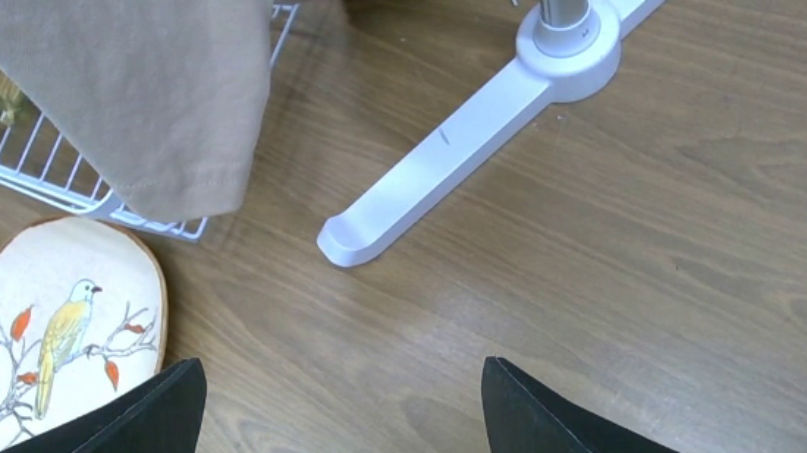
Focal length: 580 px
(1) Would the beige garment at (135, 40) appear on the left or right if this photo were shown unmirrored?
A) left
B) right
Solution: A) left
(2) Which side edge of the image is the beige garment at (135, 40) not close to, left or right?
A) left
B) right
Solution: B) right
